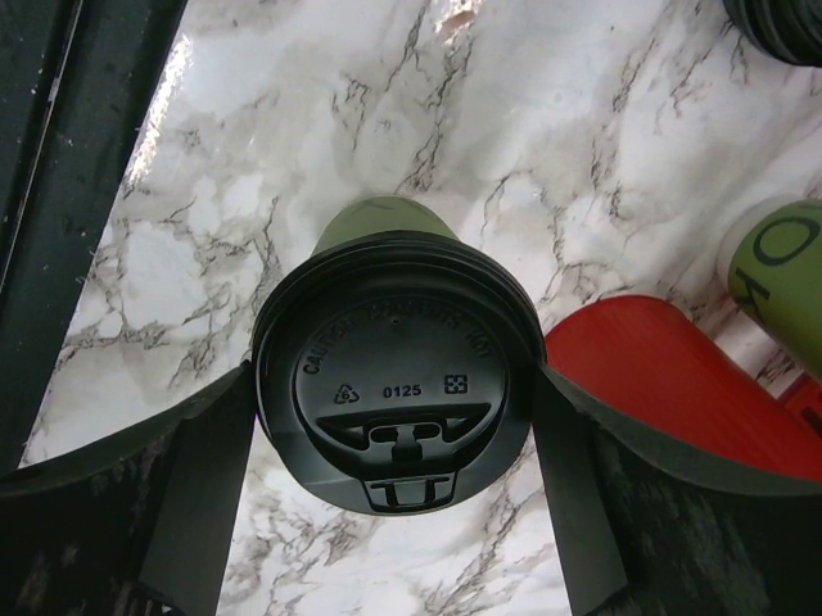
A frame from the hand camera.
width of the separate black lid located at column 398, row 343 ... 8.0 centimetres
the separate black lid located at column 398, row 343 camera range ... 13.3 centimetres
